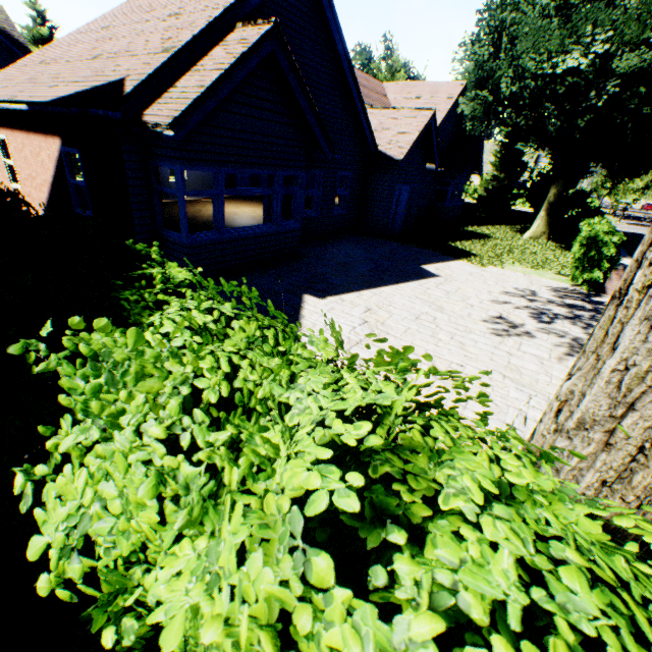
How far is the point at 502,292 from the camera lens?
9789 millimetres

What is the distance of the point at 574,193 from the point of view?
24.3 meters

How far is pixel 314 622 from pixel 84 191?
62.1 feet

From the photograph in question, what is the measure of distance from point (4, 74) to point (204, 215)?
7315 mm

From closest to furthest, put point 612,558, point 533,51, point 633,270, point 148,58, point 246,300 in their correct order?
point 612,558, point 633,270, point 246,300, point 148,58, point 533,51

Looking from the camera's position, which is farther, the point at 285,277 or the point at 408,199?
the point at 408,199

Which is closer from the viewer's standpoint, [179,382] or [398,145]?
[179,382]

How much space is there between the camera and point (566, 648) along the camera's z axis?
60 cm

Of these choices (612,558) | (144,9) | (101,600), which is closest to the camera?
(612,558)

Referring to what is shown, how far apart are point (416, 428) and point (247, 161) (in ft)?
27.2

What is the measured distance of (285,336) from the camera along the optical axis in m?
2.05

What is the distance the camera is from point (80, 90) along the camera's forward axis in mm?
7102

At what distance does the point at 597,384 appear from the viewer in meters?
1.16

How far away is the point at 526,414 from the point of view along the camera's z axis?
15.8 feet

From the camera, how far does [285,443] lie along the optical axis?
3.90ft

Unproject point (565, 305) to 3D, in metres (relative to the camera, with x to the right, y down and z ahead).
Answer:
(6.92, -0.60, 9.41)

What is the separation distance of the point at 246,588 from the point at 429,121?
17.2 metres

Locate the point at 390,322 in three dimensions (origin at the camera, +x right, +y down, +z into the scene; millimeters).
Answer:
(1412, -78, 7117)

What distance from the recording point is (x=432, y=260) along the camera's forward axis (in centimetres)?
1241

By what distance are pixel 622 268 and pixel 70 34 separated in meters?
19.4

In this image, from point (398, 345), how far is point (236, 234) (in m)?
5.13

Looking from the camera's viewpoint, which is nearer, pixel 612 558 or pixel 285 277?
pixel 612 558

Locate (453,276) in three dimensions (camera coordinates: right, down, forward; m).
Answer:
(4.23, -1.63, 10.77)
